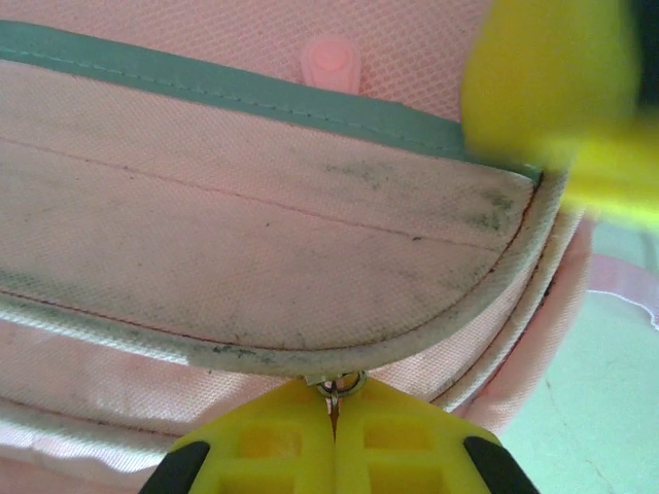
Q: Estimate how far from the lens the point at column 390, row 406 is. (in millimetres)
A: 75mm
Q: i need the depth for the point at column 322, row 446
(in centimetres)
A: 6.3cm
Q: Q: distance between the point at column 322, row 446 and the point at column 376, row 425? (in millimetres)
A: 12mm
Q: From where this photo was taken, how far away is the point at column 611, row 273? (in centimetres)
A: 23.9cm
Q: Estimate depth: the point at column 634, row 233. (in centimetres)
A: 24.4cm
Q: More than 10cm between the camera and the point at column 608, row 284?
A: Yes
